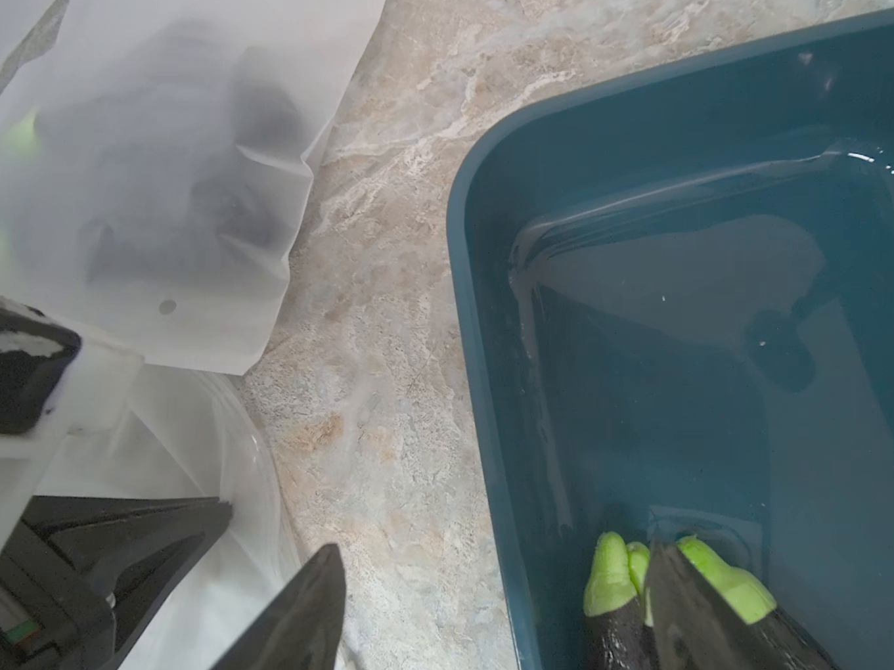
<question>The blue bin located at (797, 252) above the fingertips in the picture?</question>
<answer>yes</answer>
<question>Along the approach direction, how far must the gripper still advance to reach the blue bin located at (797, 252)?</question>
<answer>about 15.5 cm</answer>
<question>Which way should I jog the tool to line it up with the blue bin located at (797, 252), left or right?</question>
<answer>right</answer>
